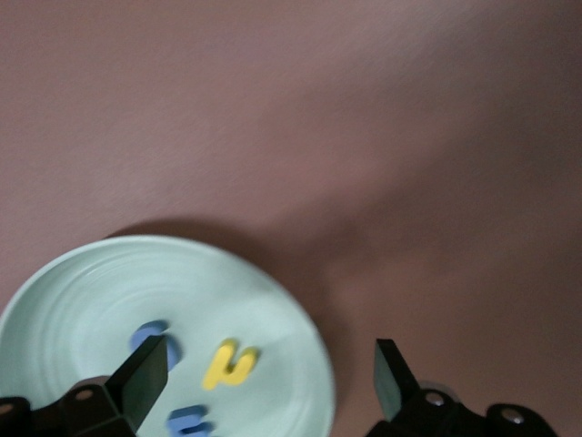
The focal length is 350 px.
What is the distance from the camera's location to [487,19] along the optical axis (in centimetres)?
18.3

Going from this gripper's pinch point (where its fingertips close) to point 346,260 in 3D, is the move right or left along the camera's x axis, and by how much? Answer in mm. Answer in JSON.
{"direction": "right", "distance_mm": 42}

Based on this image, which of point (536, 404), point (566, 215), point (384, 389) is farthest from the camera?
point (536, 404)

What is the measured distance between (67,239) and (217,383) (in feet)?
0.42

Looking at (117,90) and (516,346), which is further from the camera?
(516,346)

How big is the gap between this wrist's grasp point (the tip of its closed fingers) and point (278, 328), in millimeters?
49

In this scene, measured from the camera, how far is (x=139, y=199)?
205mm

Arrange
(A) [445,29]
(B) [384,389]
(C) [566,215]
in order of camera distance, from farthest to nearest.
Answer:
(C) [566,215], (A) [445,29], (B) [384,389]

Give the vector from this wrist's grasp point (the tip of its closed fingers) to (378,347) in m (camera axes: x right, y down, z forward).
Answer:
(0.045, -0.012, -0.023)

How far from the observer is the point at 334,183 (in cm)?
20.2

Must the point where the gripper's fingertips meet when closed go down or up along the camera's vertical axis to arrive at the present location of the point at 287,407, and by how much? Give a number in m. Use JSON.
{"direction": "down", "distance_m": 0.057}

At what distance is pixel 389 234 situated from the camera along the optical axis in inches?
8.21

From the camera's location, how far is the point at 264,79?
0.19 metres

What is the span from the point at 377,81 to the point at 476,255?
11.8cm

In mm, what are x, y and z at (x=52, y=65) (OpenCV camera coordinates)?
(-130, -85, 188)

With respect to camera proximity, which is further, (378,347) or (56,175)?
(56,175)

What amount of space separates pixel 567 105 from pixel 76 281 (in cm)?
29.6

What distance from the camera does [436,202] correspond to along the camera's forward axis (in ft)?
0.67

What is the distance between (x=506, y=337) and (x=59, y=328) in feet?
0.93

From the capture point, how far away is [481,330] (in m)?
0.22

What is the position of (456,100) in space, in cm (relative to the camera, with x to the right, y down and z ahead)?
(8.9, -6.7, 19.2)

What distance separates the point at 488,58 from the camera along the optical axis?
0.613 feet

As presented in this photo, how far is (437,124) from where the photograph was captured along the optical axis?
19.5 cm

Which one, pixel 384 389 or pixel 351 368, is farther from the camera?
pixel 351 368

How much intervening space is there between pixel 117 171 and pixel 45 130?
45 millimetres

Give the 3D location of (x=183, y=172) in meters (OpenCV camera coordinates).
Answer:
(-0.063, -0.028, 0.201)

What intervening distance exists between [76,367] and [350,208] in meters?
0.20
